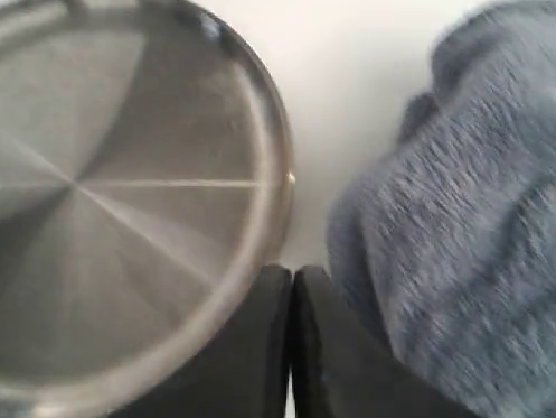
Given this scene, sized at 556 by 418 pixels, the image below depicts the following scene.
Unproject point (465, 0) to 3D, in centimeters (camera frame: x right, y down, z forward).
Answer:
(11.8, -13.1, 34.1)

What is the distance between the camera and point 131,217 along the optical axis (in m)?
0.311

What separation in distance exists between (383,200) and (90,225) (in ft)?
0.587

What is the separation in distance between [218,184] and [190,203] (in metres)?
0.019

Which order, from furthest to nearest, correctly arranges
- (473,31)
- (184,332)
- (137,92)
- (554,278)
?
(137,92), (184,332), (473,31), (554,278)

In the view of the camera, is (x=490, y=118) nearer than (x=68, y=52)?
Yes

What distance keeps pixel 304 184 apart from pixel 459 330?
144 millimetres

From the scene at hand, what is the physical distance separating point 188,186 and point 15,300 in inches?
4.33

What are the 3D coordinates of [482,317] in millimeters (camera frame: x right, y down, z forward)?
(67, 35, 181)

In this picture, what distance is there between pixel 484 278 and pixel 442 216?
2.5cm

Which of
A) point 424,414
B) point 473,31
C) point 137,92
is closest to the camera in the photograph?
point 424,414

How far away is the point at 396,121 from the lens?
1.044ft

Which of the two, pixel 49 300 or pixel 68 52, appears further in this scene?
pixel 68 52

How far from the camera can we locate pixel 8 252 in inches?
12.35

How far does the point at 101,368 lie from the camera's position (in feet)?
0.934

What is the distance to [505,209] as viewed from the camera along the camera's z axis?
0.189 meters

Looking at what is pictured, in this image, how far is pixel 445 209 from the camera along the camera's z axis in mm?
194

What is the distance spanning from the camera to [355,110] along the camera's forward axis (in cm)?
32.3

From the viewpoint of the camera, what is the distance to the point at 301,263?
29.6 centimetres

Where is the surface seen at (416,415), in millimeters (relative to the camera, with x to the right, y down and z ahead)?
(16, 23, 63)

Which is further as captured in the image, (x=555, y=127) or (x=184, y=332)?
(x=184, y=332)

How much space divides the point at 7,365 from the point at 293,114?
0.204 metres

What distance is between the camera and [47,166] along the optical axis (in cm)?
32.8
